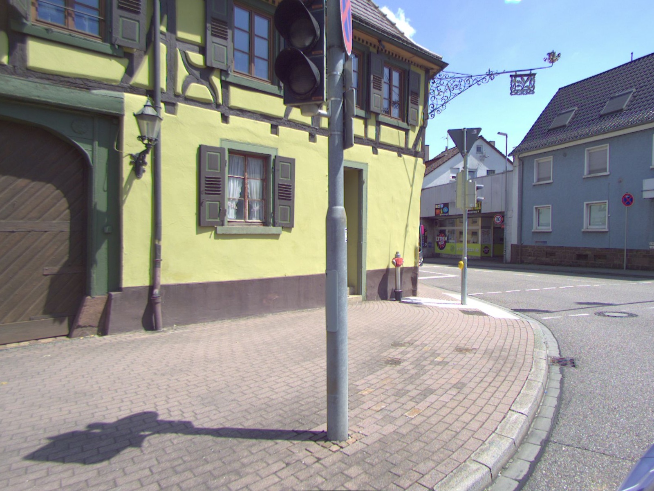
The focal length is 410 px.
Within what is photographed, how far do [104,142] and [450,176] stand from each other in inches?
1382

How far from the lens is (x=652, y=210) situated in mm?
17631

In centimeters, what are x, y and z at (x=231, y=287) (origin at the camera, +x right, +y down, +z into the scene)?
(-177, 75, 760)

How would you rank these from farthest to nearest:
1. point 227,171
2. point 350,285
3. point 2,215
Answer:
point 350,285 → point 227,171 → point 2,215

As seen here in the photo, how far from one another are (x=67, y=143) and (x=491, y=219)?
2963 cm

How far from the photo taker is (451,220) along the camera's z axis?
1474 inches

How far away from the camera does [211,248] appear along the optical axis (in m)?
7.38

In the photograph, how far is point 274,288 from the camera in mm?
8179

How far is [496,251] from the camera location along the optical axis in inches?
1224

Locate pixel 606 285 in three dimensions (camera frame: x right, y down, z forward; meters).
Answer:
(9.09, 1.25, 12.89)

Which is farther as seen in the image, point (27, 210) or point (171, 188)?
point (171, 188)

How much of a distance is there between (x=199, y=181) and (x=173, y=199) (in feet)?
1.75

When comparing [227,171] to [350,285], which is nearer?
[227,171]

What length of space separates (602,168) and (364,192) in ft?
54.7

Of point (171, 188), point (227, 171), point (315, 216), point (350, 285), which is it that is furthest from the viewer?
point (350, 285)

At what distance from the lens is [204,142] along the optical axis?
7.25m

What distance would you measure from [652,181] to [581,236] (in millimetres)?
4513

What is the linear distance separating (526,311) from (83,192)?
29.4 feet

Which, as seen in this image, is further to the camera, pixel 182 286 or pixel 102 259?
pixel 182 286

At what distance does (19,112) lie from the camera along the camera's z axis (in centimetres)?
570

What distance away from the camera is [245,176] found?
793 centimetres

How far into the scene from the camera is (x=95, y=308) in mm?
6390

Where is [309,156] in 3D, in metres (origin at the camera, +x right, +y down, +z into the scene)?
(-0.37, -1.84, 8.73)
